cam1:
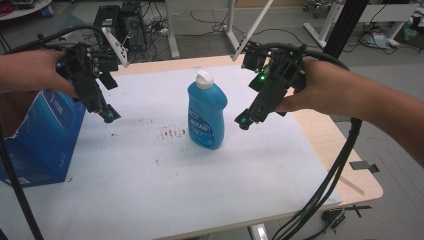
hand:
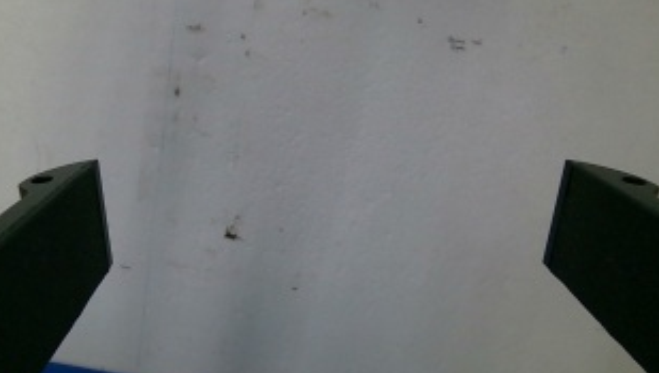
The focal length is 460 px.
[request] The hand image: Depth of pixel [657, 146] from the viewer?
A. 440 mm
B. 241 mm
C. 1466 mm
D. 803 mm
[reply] B
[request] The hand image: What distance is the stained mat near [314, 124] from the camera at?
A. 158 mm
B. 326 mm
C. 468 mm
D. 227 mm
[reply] D
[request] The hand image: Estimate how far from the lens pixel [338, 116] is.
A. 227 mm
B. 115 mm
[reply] A
